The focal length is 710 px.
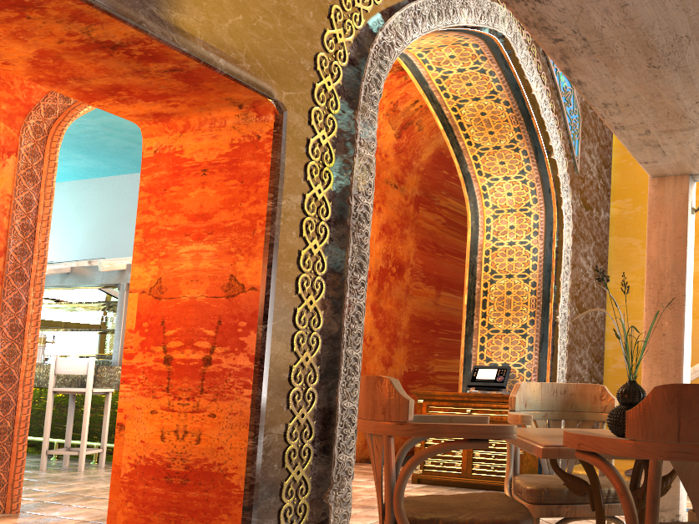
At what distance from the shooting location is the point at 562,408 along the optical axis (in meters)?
3.87

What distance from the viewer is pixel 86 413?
9.24 meters

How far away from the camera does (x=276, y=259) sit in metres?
4.34

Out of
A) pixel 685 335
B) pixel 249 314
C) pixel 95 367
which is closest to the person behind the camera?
pixel 685 335

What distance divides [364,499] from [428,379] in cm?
487

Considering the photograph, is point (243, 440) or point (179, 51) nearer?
point (179, 51)

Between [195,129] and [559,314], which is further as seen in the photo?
[559,314]

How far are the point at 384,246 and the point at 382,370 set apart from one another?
1.84m

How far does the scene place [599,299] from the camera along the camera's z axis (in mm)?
9123

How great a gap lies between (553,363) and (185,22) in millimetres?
5351

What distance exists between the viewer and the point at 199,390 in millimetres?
4454

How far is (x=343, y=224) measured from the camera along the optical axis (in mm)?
4830

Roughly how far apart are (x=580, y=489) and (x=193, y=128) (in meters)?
3.27

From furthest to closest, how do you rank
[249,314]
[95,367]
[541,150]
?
[95,367] > [541,150] > [249,314]

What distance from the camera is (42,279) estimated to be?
677cm

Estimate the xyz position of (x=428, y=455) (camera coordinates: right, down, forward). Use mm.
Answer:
(279, 682, 2493)

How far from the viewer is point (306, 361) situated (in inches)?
176

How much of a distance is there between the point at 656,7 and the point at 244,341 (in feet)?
9.34

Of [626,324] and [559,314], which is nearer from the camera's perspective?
[559,314]

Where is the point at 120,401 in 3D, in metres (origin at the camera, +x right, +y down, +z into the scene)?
(-1.34, 0.87, 4.84)

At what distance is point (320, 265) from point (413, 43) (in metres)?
3.20

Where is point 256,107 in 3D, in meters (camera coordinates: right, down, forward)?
(-0.52, -0.88, 4.49)

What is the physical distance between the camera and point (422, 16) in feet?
18.0
